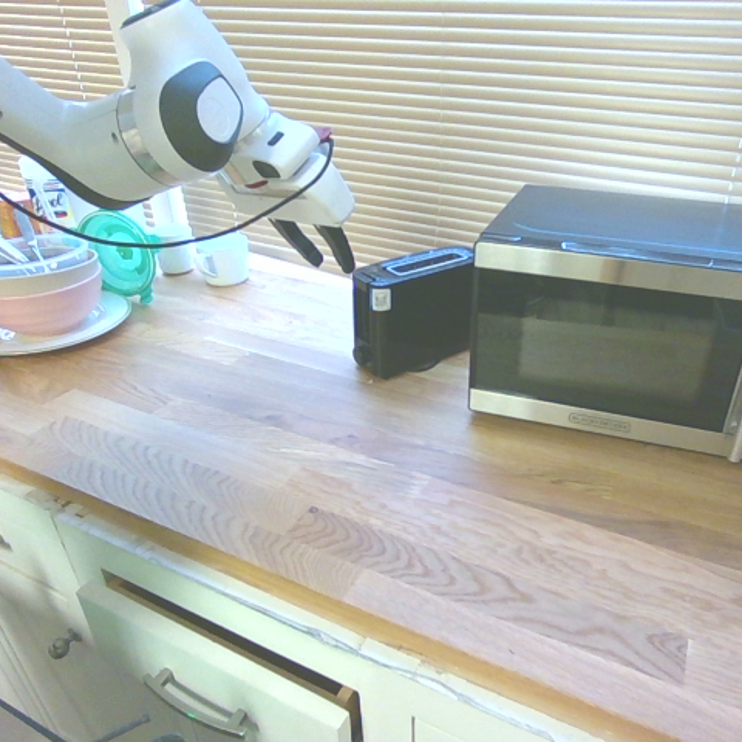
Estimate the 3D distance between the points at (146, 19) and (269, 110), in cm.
13.8
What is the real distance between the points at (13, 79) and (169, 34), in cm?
13.3
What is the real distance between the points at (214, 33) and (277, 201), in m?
0.187
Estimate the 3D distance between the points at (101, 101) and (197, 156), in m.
0.106
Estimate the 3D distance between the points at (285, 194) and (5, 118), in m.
0.269
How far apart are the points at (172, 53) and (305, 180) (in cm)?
16.1
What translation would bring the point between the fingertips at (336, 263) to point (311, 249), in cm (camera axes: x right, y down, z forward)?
-3.4, -1.9, 0.4
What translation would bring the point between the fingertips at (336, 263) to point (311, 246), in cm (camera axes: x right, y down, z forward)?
-3.4, -2.3, 0.2
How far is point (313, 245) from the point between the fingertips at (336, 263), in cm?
4.1
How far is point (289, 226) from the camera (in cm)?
79.3
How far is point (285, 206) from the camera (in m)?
0.724
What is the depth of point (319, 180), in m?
0.654
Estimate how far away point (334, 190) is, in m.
0.669
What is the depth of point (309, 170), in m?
0.650
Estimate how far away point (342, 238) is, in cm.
75.9
